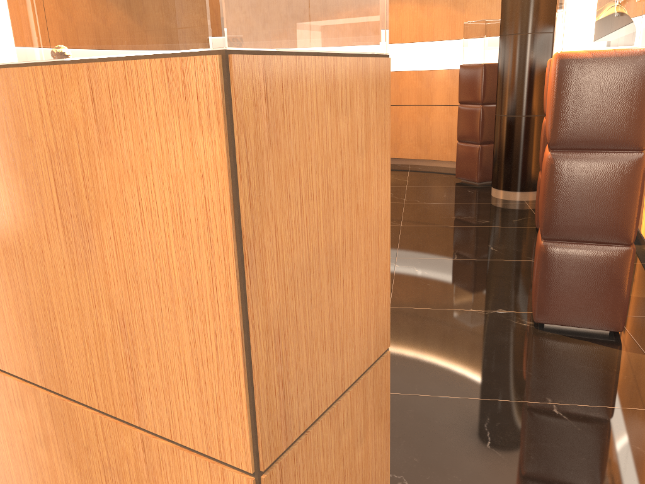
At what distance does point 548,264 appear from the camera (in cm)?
305

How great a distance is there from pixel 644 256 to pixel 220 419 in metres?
4.45

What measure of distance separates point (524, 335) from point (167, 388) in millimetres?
2722

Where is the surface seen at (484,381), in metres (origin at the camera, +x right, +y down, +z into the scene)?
(0.77, 0.67, 2.66)

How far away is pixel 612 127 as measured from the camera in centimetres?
276

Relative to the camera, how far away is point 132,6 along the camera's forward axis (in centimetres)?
62

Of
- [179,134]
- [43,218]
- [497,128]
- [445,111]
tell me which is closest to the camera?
[179,134]

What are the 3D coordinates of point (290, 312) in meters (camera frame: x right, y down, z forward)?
(-0.04, 0.09, 0.72)

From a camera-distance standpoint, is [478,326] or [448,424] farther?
[478,326]

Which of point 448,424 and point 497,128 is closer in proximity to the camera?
point 448,424

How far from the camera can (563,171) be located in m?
2.89

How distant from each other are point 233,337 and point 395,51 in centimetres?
857

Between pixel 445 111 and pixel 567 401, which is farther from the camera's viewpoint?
pixel 445 111

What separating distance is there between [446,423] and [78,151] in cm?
203

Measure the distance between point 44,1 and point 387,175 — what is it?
546mm

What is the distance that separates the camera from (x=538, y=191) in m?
4.95

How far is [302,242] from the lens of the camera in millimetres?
731

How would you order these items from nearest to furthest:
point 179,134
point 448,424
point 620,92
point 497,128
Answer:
point 179,134, point 448,424, point 620,92, point 497,128

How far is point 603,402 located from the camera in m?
2.47

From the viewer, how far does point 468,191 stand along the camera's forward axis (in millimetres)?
6840

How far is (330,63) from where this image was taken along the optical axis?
0.74 metres

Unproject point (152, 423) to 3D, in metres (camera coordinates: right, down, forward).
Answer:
(-0.24, 0.26, 0.80)

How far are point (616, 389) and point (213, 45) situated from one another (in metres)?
2.62
